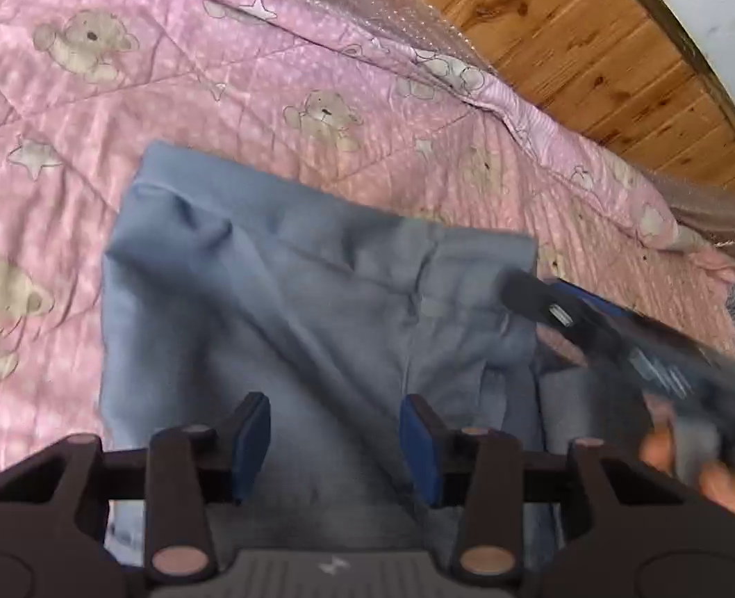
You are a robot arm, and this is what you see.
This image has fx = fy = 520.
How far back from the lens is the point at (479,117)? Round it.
0.48 m

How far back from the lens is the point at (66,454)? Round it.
0.08 m

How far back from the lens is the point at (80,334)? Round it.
0.20 m

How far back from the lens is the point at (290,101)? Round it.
0.33 m

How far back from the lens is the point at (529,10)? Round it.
0.41 m

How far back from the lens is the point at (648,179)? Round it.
0.63 m

